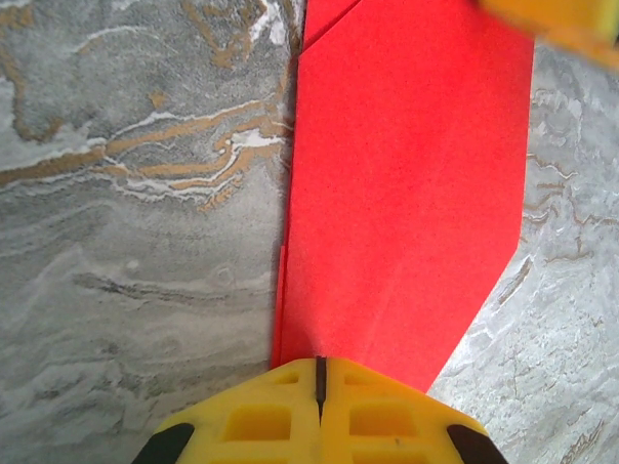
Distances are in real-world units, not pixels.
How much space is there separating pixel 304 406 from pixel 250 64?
64mm

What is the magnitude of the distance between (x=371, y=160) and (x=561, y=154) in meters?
0.104

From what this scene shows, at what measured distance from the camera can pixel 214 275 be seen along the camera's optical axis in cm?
7.8

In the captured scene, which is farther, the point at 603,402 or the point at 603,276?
the point at 603,402

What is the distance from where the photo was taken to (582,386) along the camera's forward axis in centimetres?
19.7

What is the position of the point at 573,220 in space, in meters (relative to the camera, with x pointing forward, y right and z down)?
(0.169, 0.112, -0.005)

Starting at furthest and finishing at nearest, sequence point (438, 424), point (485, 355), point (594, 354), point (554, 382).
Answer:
point (594, 354) > point (554, 382) > point (485, 355) > point (438, 424)

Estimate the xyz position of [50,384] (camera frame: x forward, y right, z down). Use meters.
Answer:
(0.064, -0.042, 0.025)

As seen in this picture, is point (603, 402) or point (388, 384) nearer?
point (388, 384)

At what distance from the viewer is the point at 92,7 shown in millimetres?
62

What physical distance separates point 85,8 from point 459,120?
0.092 meters

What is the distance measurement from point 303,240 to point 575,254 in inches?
5.76

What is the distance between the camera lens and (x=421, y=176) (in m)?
0.106

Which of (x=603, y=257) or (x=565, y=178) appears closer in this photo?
(x=565, y=178)

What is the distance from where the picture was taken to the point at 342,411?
0.067 metres

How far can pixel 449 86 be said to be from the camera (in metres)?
0.107

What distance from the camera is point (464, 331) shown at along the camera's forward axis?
0.130 m

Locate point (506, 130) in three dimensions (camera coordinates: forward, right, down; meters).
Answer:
(0.127, 0.063, -0.032)

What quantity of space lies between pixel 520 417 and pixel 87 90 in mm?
184

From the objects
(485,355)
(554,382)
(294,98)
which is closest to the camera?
(294,98)

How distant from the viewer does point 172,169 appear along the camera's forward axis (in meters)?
0.071

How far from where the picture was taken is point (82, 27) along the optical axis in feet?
0.200

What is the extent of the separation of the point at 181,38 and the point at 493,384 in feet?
0.485
